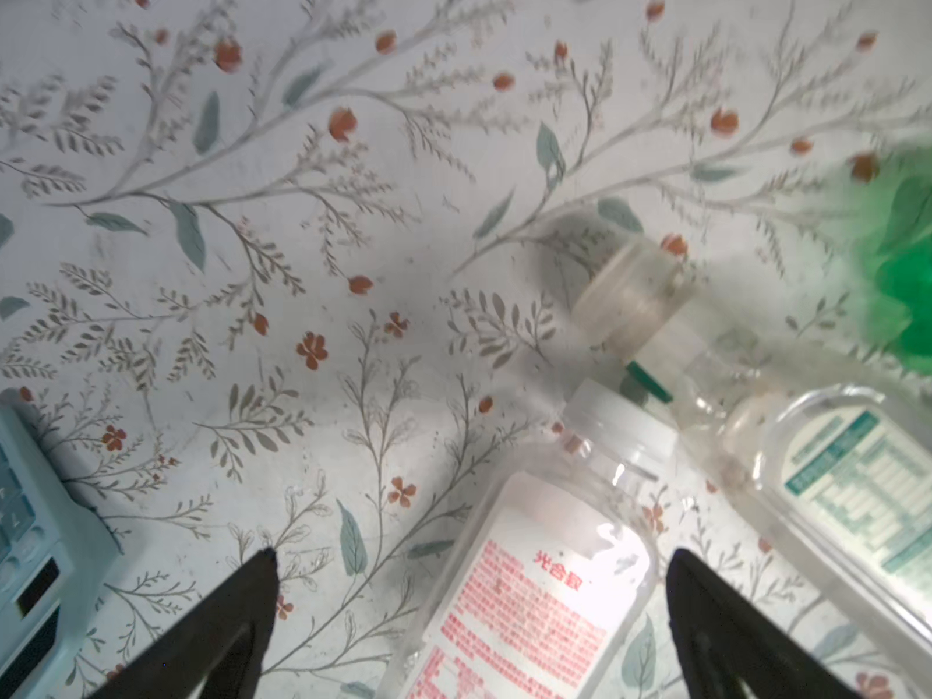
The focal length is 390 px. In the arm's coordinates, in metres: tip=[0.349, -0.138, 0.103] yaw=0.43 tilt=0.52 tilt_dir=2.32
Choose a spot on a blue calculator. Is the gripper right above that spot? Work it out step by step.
Blue calculator: pixel (13, 554)
Going straight down, the gripper lands at: (490, 502)
Gap right in the image ~ -0.247 m
Gap up in the image ~ -0.044 m
Image right, in the arm's axes = (cos(yaw), sin(yaw)) = (cos(0.43), sin(0.43)) = (0.909, 0.417)
Image up, in the arm's axes = (-sin(yaw), cos(yaw)) = (-0.417, 0.909)
Move = gap right * image right + gap up * image up = -0.247 * (0.909, 0.417) + (-0.044) * (-0.417, 0.909) = (-0.206, -0.143) m
Target = tip + move = (0.349, -0.138) + (-0.206, -0.143) = (0.143, -0.281) m
Length of the move = sqrt((-0.206)**2 + (-0.143)**2) = 0.251 m
Lined up (within 0.02 m)? 0.251 >= 0.02, so no
